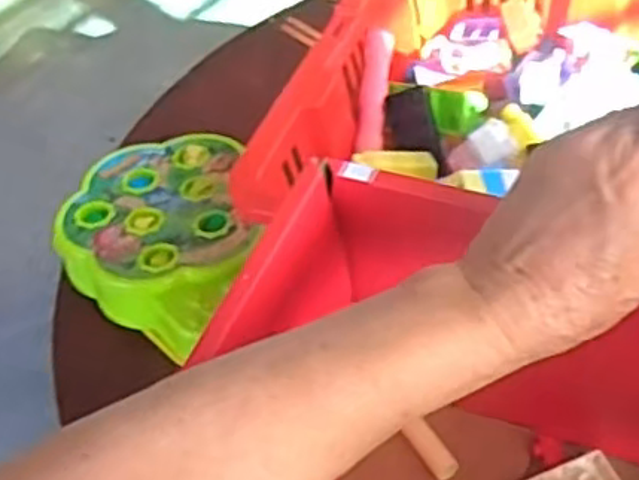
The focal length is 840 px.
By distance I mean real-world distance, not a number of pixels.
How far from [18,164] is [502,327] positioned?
1.563 m

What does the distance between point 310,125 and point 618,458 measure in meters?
0.284

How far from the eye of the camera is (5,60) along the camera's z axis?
2.048 meters

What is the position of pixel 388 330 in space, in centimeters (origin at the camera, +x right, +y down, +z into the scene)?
(2.5, 3.2, 29.7)

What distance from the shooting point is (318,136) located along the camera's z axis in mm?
557

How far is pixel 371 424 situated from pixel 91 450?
0.297 feet

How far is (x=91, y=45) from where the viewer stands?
2089mm

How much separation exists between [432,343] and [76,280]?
413 millimetres

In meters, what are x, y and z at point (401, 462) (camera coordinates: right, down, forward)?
(0.051, 0.138, 0.511)

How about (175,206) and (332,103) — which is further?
(175,206)

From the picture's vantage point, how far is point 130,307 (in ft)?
2.041

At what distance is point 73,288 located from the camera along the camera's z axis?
2.160ft

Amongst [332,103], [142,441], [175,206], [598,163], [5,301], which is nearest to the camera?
[142,441]

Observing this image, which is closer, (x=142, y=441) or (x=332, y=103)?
(x=142, y=441)

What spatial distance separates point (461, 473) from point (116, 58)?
1704 millimetres

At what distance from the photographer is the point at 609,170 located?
0.287 meters

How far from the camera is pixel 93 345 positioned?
64.9 centimetres

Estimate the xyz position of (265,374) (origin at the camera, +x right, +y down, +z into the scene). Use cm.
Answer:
(-1.8, 4.5, 28.4)

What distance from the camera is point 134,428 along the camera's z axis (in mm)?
263

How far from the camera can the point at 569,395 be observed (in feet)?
1.643

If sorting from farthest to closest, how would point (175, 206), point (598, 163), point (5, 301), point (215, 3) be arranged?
1. point (215, 3)
2. point (5, 301)
3. point (175, 206)
4. point (598, 163)

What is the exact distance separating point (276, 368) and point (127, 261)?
35.1cm
